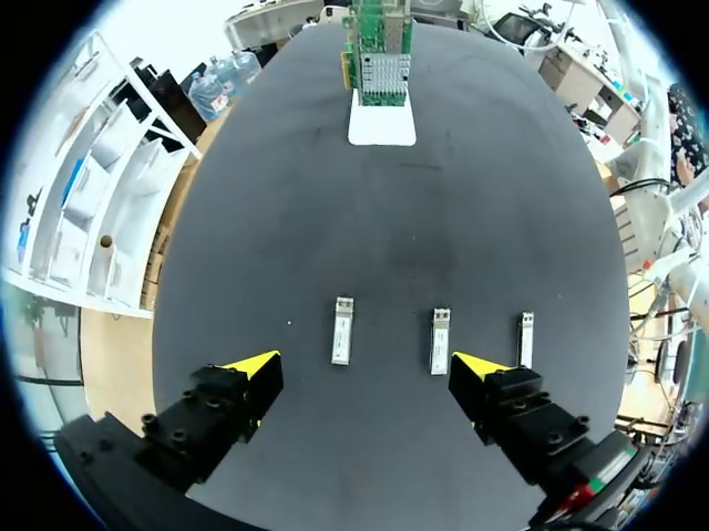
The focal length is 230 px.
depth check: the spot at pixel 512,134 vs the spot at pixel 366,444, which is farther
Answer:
spot at pixel 512,134
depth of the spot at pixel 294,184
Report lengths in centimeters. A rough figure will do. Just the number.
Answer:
24
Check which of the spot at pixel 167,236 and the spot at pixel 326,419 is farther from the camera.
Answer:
spot at pixel 167,236
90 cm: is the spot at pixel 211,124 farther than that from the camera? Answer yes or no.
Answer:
Yes.
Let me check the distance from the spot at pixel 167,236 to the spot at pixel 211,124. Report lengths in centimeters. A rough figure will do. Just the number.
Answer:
102
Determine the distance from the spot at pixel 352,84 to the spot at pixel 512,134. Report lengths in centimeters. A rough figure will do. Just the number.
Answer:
24
